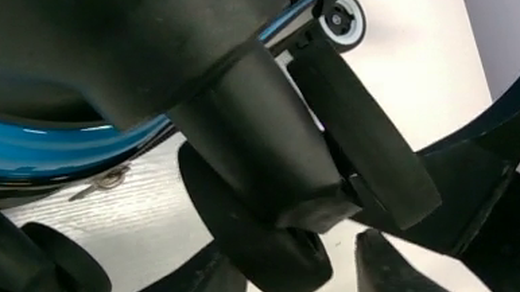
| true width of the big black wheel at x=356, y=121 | 1.4 cm |
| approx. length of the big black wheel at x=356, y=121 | 5.1 cm |
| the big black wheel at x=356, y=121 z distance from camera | 12.5 cm |
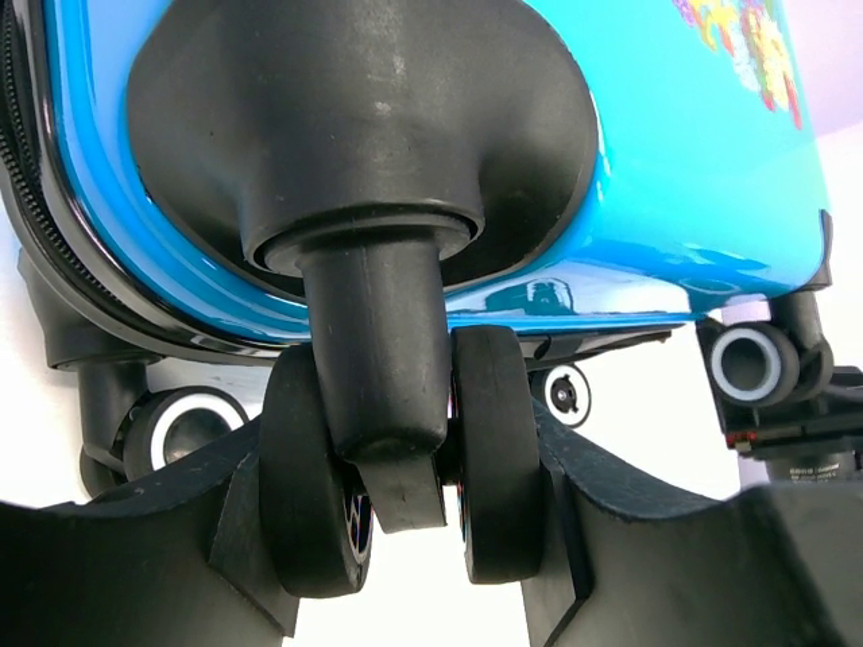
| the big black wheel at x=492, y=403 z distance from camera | 9.4 cm |
